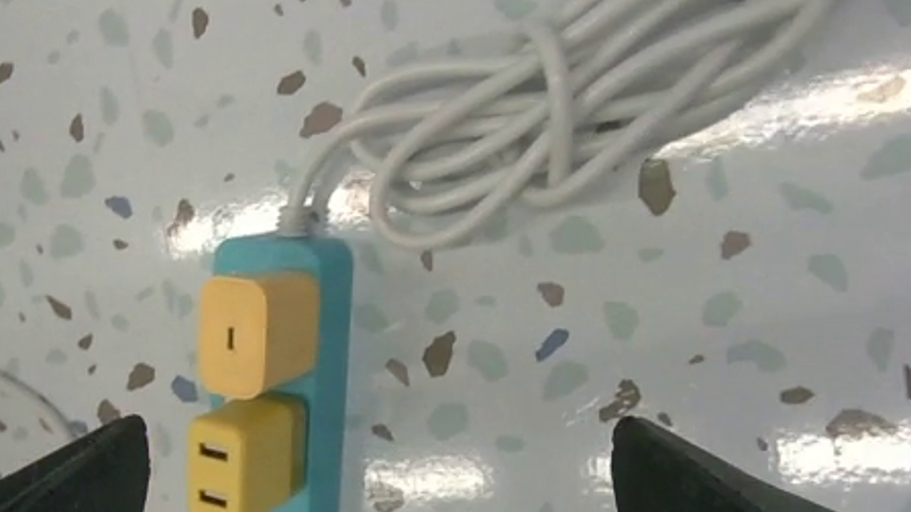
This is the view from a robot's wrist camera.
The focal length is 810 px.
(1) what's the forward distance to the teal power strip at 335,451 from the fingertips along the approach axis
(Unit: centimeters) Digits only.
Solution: 10.4
